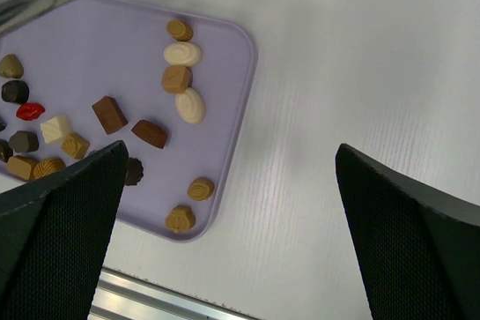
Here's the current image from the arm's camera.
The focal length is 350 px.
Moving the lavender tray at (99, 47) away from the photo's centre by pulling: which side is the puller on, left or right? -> left
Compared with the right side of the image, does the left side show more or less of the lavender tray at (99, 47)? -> more
